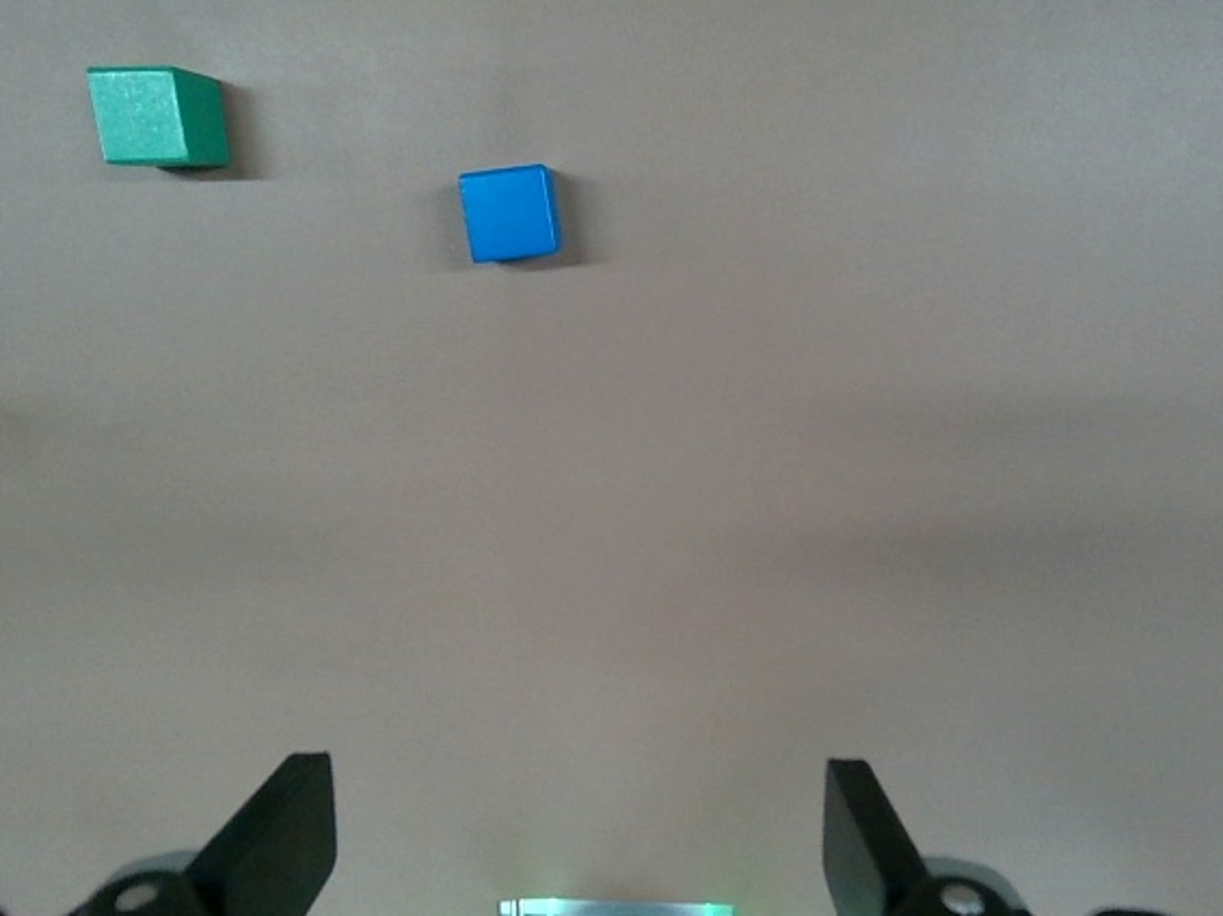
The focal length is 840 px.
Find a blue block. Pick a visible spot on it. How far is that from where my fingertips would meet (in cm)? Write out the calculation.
Where the fingertips would meet: at (589, 778), depth ≈ 16.4 cm
Blue block: at (506, 201), depth ≈ 47.4 cm
Ahead = object depth − fingertip depth = 47.4 − 16.4 = 31.0 cm
Right of the fingertips ≈ -6.8 cm
Down from the fingertips ≈ -21.5 cm
Distance = √(ahead² + right² + down²) = √(31.0² + (-6.8)² + (-21.5)²) = 38.3 cm
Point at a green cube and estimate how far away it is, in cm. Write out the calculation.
Location: (156, 115)
Edge pixels: (159, 68), (159, 165)
Size in the image = 165 − 68 = 97 px
Physical size ≈ 5.1 cm
Depth = focal length × physical size / size in the image = 840 × 5.1 / 97 = 44.2 cm
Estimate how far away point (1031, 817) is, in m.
0.655
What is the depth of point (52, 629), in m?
0.612
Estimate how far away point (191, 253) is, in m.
0.531
